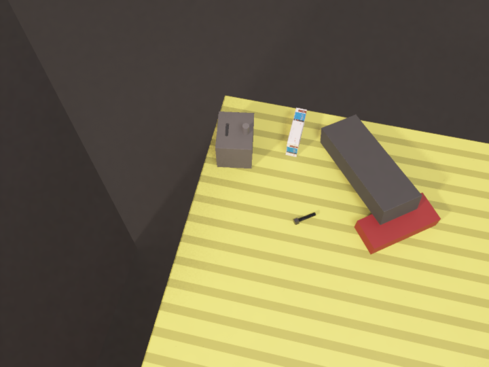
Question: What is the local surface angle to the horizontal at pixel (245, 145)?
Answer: approximately 0°

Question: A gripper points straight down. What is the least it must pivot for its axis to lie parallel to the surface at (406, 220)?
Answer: approximately 90°

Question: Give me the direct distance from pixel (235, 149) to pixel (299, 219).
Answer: approximately 138 millimeters

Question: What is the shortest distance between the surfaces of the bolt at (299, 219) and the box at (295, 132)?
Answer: approximately 99 millimeters

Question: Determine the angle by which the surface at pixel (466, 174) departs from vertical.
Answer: approximately 90°

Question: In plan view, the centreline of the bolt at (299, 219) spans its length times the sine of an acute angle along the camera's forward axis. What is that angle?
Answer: approximately 23°

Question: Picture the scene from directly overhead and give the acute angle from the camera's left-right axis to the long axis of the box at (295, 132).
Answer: approximately 76°

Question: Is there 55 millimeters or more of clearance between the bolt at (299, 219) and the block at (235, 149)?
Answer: yes

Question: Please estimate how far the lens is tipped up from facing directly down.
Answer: approximately 28°

